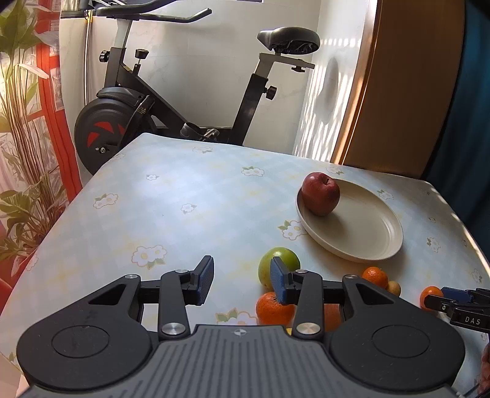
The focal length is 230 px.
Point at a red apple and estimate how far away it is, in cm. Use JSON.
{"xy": [320, 191], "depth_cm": 32.4}
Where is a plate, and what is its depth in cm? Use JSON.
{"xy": [361, 231], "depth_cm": 33.6}
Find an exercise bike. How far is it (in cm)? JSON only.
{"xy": [111, 120], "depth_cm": 80.9}
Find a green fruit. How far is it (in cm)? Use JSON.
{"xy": [290, 254], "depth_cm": 23.8}
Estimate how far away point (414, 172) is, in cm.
56.4
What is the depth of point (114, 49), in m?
0.629
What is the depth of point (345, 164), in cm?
57.4
